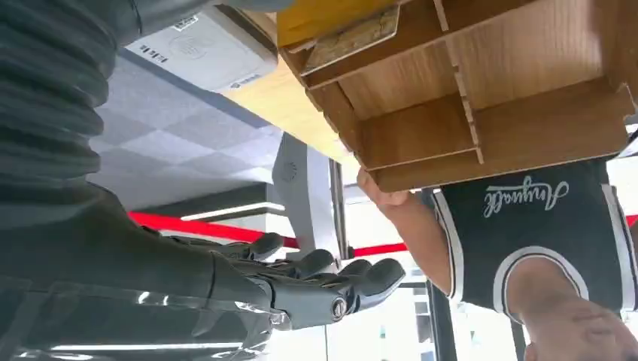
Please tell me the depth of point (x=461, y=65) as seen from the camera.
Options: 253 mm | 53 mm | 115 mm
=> 253 mm
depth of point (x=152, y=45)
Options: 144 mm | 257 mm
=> 257 mm
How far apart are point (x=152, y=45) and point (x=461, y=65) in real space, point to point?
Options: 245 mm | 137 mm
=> 245 mm
